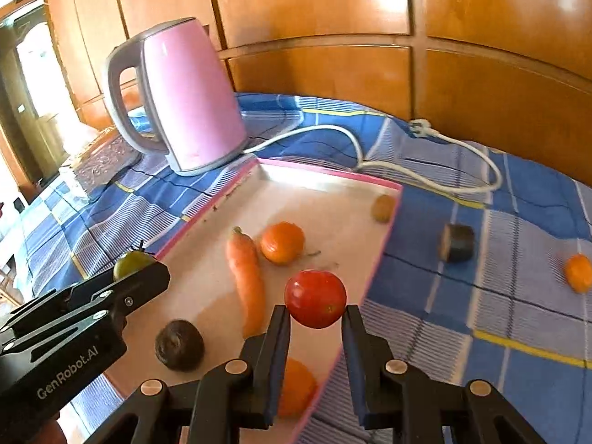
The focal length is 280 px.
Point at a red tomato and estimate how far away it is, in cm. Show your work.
Position in the image: (314, 295)
Edge pixels: (284, 297), (346, 301)
Size in pixels = √((346 − 284)² + (301 − 297)²) = 62 px
True size ≈ 2.6 cm
Depth = focal length × true size / size in pixels = 280 × 2.6 / 62 = 11.7 cm
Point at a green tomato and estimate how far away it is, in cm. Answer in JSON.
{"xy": [134, 260], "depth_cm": 14.8}
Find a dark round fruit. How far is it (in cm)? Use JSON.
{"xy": [180, 342], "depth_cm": 18.4}
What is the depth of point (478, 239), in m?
0.255
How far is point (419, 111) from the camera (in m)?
0.407
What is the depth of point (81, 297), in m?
0.125
